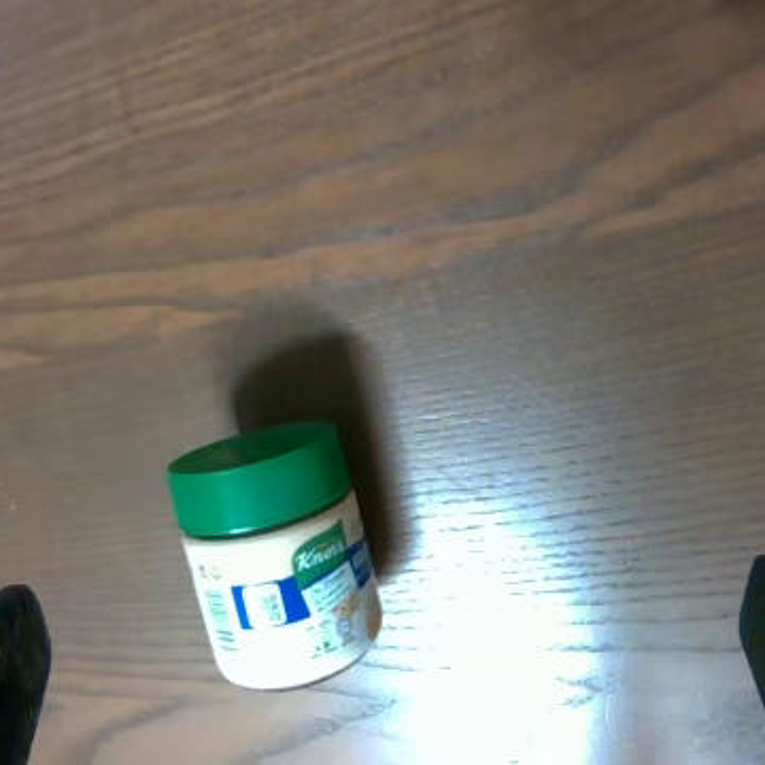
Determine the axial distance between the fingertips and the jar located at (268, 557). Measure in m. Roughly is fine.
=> roughly 0.11 m
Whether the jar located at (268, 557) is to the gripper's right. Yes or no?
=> no
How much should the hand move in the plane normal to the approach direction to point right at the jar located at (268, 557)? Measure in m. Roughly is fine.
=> left 0.04 m; down 0.08 m
